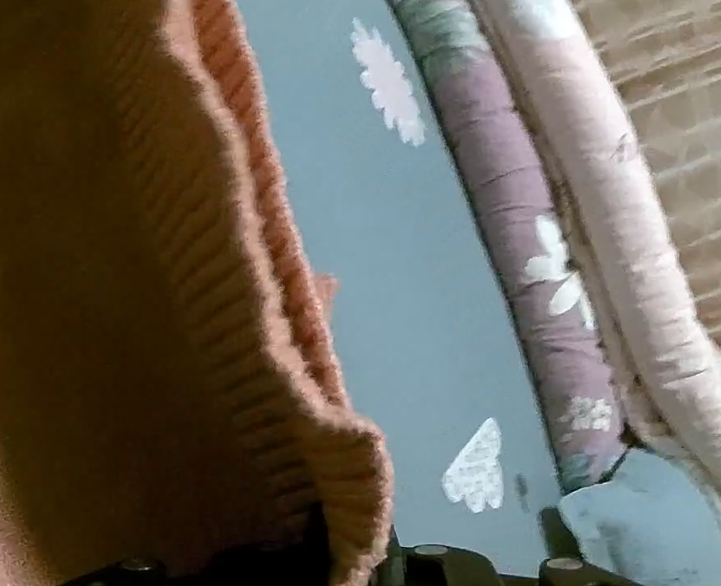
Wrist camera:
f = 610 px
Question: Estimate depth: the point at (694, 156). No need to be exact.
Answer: Somewhere near 1.94 m.

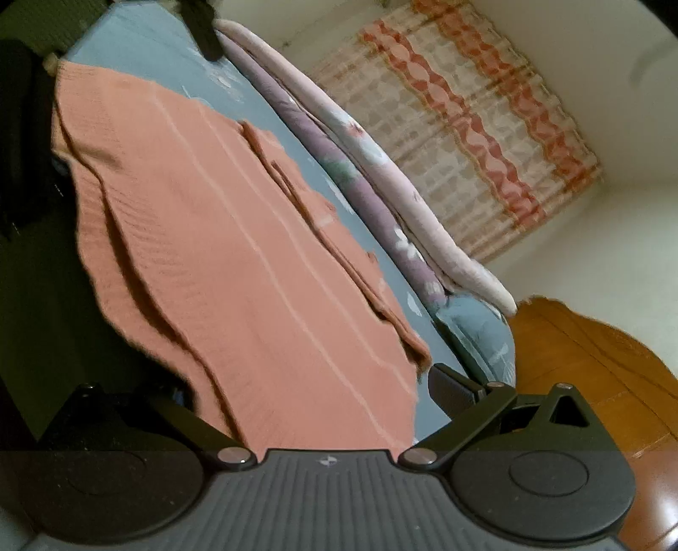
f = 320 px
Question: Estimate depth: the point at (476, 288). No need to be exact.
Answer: Somewhere near 1.05 m.

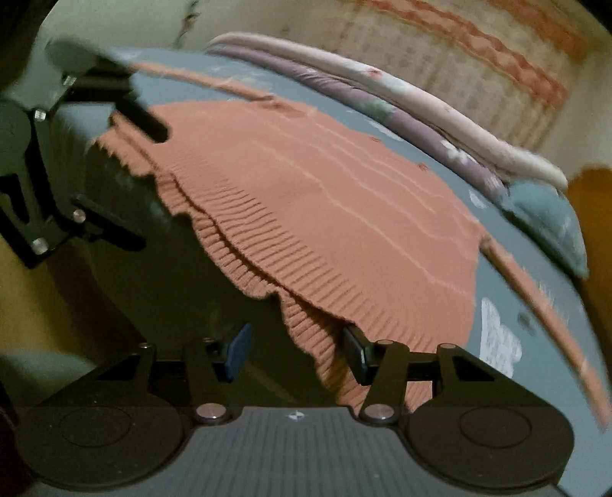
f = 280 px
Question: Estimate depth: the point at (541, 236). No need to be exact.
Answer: Somewhere near 0.69 m.

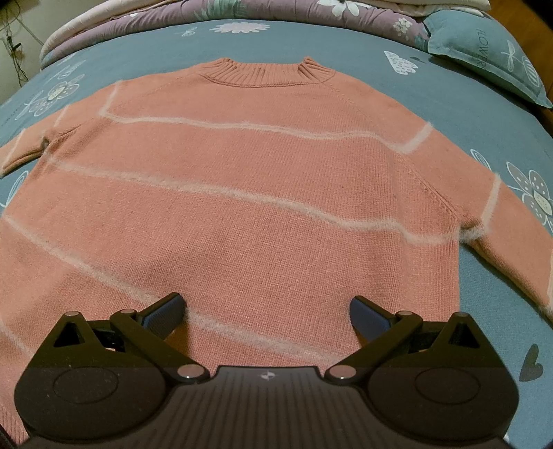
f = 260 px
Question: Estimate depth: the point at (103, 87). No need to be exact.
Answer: Somewhere near 0.33 m.

